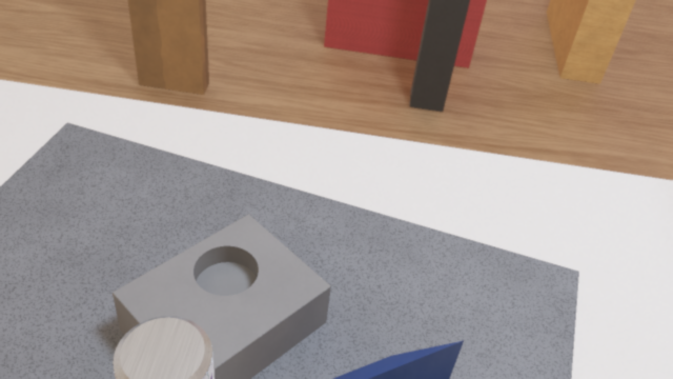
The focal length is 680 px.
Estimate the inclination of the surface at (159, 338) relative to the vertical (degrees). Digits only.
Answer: 90
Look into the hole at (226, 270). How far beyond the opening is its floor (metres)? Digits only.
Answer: 0.02
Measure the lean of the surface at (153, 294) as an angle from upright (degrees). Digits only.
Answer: 90
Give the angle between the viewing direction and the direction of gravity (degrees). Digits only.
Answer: 47
